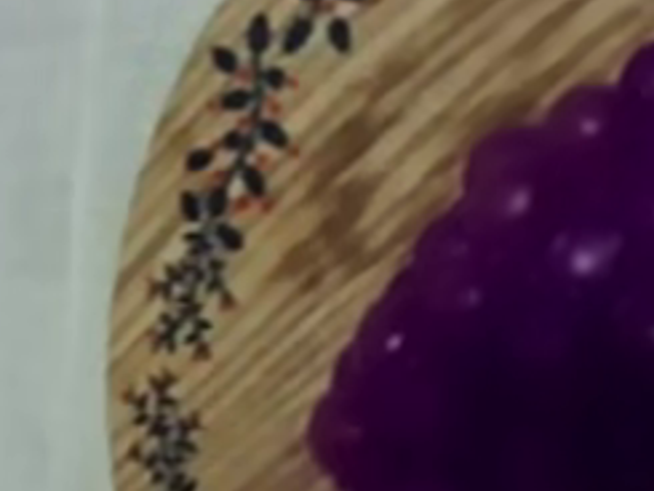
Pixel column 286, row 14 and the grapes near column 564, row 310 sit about 108 millimetres from each other.
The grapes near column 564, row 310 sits 159 millimetres from the camera.
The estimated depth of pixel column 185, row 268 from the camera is 247 millimetres.
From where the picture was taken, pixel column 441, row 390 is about 166 millimetres away.
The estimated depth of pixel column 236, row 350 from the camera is 242 millimetres.
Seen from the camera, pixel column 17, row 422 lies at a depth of 293 millimetres.
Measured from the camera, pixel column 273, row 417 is 238 millimetres away.
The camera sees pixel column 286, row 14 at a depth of 233 millimetres.
